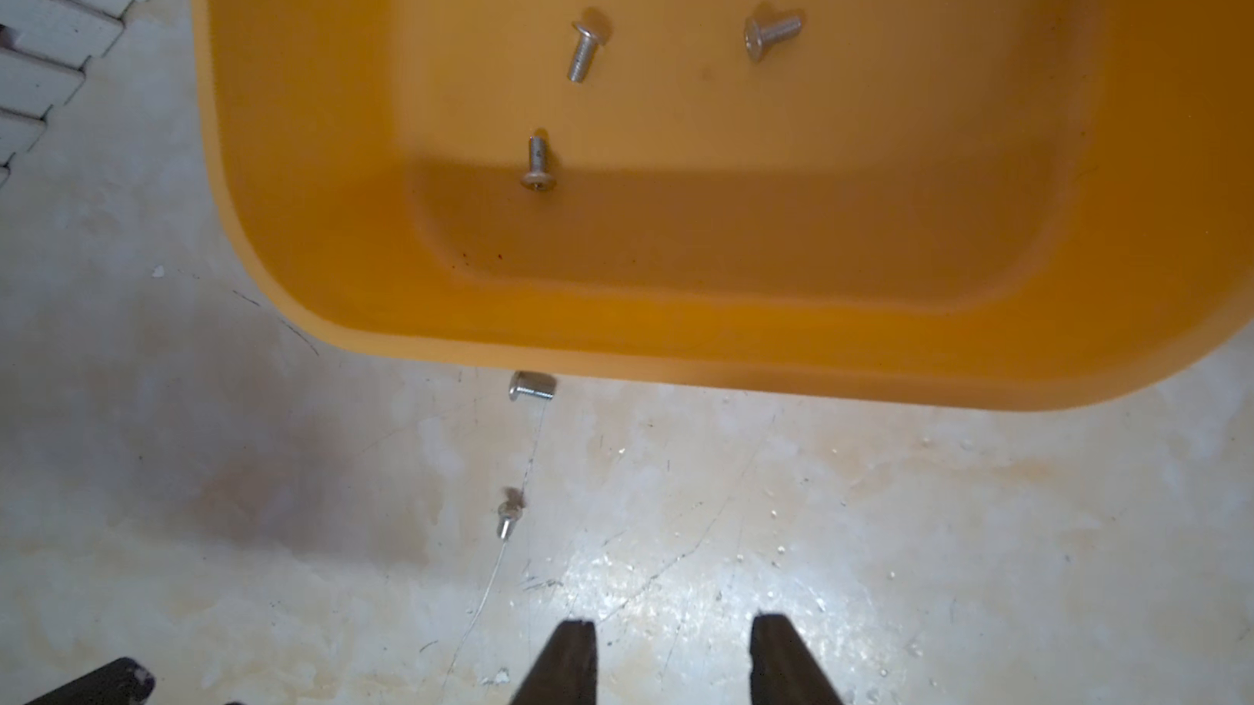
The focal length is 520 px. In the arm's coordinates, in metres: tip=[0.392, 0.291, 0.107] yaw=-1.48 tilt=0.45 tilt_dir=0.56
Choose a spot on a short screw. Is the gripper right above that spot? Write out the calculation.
Short screw: at (541, 181)
Where the gripper would land: (723, 497)
Error right in the image ~ -0.061 m
Error up in the image ~ 0.103 m
Image right, in the arm's axes = (cos(yaw), sin(yaw)) = (cos(-1.48), sin(-1.48)) = (0.091, -0.996)
Image up, in the arm's axes = (-sin(yaw), cos(yaw)) = (0.996, 0.091)
Move = error right * image right + error up * image up = -0.061 * (0.091, -0.996) + 0.103 * (0.996, 0.091) = (0.097, 0.070) m
New position = tip + move = (0.392, 0.291) + (0.097, 0.070) = (0.489, 0.361) m
Distance to move = sqrt(0.097**2 + 0.070**2) = 0.120 m
Lined up (within 0.02 m)? 0.120 >= 0.02, so no
